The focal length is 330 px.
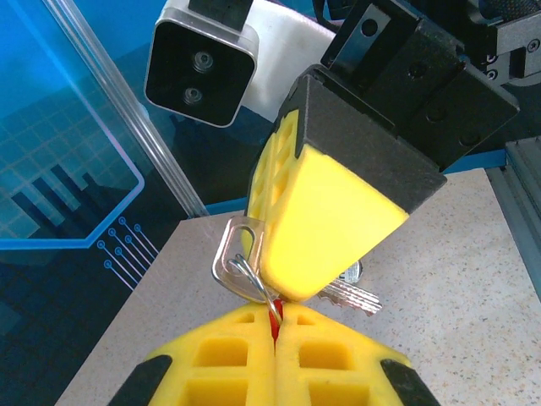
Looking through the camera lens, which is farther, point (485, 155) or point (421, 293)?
point (485, 155)

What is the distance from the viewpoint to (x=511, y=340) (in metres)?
0.350

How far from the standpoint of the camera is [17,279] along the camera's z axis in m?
0.529

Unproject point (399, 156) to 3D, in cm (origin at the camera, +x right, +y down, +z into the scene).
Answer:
(4.0, -1.4, 10.2)

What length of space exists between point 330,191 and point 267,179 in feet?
0.105

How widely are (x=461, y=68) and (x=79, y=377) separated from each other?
700mm

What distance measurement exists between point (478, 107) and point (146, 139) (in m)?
0.783

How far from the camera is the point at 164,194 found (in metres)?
0.844

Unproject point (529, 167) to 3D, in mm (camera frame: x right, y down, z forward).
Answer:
(424, -57, 532)

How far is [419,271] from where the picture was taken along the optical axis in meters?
0.465

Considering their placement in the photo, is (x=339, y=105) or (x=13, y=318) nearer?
(x=339, y=105)

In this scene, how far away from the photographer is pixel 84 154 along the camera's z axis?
66.5cm

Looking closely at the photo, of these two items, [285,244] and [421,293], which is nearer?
[285,244]

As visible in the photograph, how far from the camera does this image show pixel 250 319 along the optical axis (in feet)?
0.267

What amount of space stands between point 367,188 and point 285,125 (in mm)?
43

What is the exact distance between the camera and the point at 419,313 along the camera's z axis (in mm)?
416

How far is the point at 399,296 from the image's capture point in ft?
1.465
